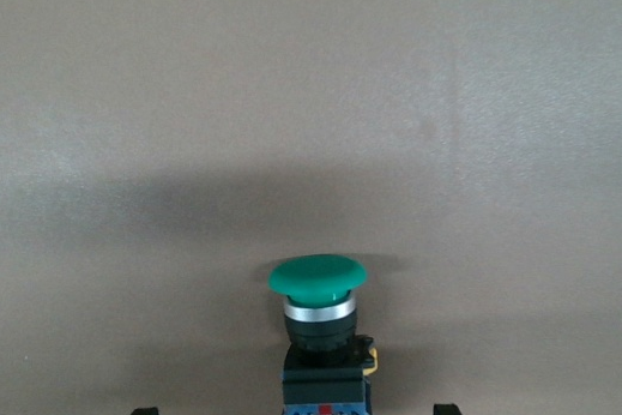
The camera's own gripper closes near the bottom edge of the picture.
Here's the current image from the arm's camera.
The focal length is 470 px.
- tool tip to the green cap (mm): 48
